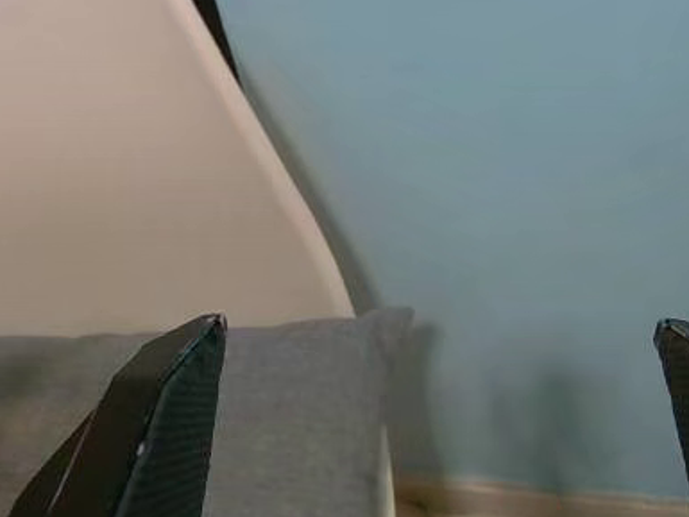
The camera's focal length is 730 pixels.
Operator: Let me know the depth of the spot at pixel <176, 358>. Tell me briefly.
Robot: Roughly 9.3 cm.
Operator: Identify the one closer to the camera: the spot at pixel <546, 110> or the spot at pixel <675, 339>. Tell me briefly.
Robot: Closer: the spot at pixel <675, 339>
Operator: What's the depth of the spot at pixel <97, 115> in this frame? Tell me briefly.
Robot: Approximately 43.0 cm.
